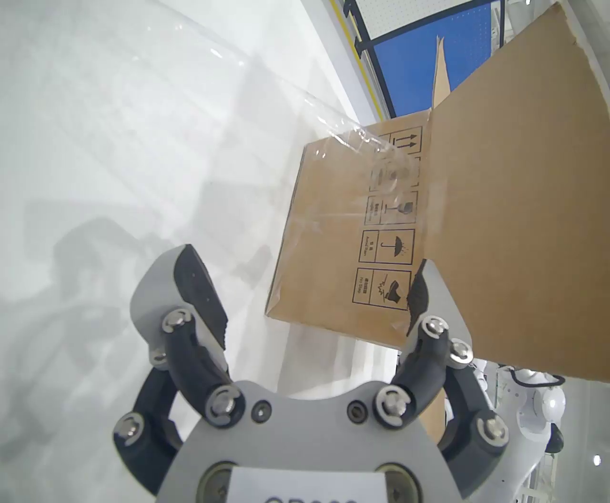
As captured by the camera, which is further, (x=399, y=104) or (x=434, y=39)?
(x=399, y=104)

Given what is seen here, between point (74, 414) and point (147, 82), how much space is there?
22.7 cm

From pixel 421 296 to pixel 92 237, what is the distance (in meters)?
0.192

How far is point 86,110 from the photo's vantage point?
129mm

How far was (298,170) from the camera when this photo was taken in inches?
11.99

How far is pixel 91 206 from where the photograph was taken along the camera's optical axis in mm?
134

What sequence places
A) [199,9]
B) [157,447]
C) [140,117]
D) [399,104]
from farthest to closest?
[399,104], [199,9], [140,117], [157,447]

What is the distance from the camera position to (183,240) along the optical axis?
182 millimetres

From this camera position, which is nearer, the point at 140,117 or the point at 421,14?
the point at 140,117

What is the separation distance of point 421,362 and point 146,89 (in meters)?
0.234

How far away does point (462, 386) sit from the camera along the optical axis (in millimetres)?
74

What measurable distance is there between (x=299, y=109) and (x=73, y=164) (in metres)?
0.261

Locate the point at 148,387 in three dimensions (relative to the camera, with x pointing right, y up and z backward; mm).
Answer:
(-56, -47, -75)

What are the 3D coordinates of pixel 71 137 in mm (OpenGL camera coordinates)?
(-142, 68, -124)

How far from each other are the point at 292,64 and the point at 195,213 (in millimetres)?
246

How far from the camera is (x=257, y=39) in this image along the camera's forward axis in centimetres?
23.9

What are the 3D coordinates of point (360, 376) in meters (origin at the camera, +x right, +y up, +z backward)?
(0.116, -0.289, -0.520)

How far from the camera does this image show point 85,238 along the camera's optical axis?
0.132m

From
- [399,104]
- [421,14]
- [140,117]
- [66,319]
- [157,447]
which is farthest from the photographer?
[399,104]

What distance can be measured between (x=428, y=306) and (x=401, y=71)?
270.8cm

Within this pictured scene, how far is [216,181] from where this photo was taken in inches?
8.11

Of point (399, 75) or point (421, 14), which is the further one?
point (399, 75)

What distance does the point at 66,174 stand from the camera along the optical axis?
0.406ft
